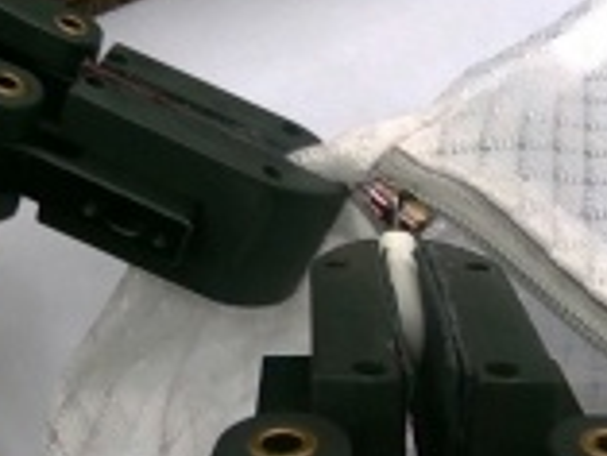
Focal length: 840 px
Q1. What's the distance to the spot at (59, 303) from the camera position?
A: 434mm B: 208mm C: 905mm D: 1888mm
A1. B

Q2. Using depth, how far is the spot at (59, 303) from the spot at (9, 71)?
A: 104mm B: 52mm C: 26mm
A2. A

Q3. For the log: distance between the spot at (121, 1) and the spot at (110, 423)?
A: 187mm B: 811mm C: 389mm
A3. A

